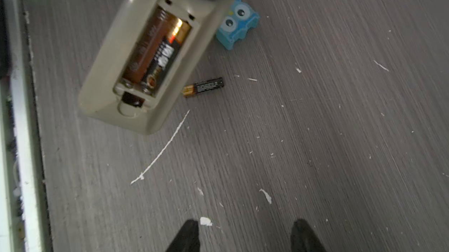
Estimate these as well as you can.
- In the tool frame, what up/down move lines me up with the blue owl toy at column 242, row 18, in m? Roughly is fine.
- Up 0.04m
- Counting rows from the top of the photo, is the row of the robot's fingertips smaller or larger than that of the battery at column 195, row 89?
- Larger
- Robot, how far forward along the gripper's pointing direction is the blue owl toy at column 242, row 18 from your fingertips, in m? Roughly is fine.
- 0.21m
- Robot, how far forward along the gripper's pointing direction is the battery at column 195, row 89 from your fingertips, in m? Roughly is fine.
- 0.16m
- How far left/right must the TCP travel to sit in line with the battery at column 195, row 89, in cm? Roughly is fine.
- Left 5cm
